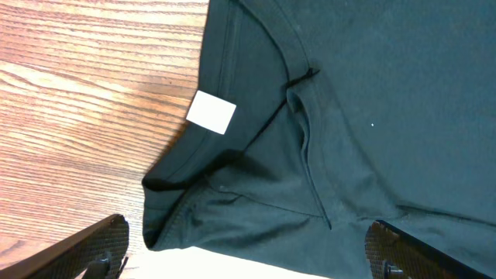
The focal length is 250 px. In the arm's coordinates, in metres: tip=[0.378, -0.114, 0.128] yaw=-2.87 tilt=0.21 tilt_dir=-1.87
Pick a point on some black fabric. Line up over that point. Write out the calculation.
Black fabric: at (355, 146)
Spot straight below the gripper: (230, 135)
Gap right in the image: about 0.117 m
Gap up in the image: about -0.012 m
Image right, in the arm's axes = (cos(yaw), sin(yaw)) = (cos(-2.87), sin(-2.87)) = (-0.963, -0.268)
Image up, in the arm's axes = (-sin(yaw), cos(yaw)) = (0.268, -0.963)
Move = gap right * image right + gap up * image up = 0.117 * (-0.963, -0.268) + (-0.012) * (0.268, -0.963) = (-0.116, -0.020) m
Target = tip + move = (0.378, -0.114) + (-0.116, -0.020) = (0.262, -0.134) m
Length of the move = sqrt((-0.116)^2 + (-0.020)^2) = 0.118 m
Lined up already (within 0.02 m)? 0.118 >= 0.02, so no
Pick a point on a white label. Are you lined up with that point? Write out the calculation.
White label: at (211, 111)
Spot straight below the gripper: (230, 135)
Gap right in the image: about -0.017 m
Gap up in the image: about 0.021 m
Image right, in the arm's axes = (cos(yaw), sin(yaw)) = (cos(-2.87), sin(-2.87)) = (-0.963, -0.268)
Image up, in the arm's axes = (-sin(yaw), cos(yaw)) = (0.268, -0.963)
Move = gap right * image right + gap up * image up = -0.017 * (-0.963, -0.268) + 0.021 * (0.268, -0.963) = (0.022, -0.016) m
Target = tip + move = (0.378, -0.114) + (0.022, -0.016) = (0.400, -0.130) m
Length of the move = sqrt(0.022^2 + (-0.016)^2) = 0.027 m
Lined up (within 0.02 m)? 0.027 >= 0.02, so no
